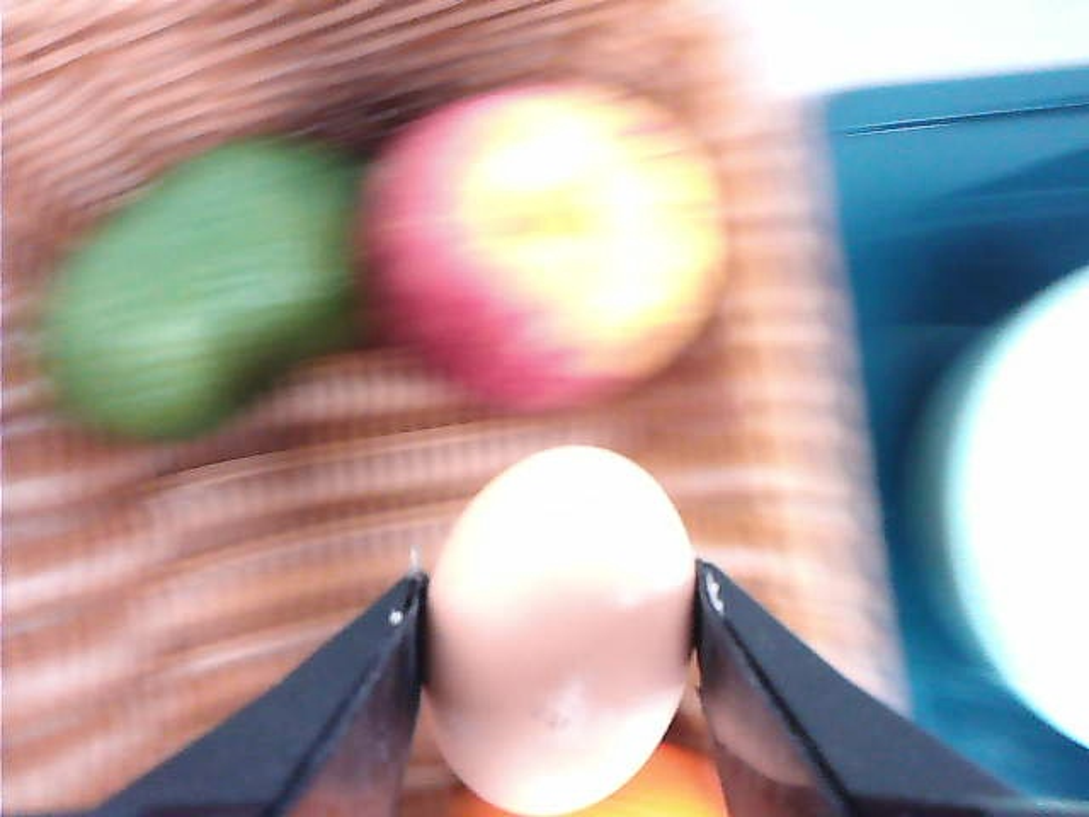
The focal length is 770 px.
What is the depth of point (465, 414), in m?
0.22
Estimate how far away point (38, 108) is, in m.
0.18
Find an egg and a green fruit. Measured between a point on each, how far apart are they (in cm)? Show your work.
Egg: at (560, 632), depth ≈ 10.2 cm
Green fruit: at (189, 307), depth ≈ 16.0 cm
Difference across the image ≈ 9.2 cm
Depth difference = 16.0 − 10.2 = 5.8 cm
Straight-line distance = √(difference across the image² + depth difference²) = √(9.2² + 5.8²) = 10.9 cm
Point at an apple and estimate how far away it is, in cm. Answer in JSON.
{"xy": [545, 247], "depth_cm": 15.5}
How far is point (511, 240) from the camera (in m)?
0.15
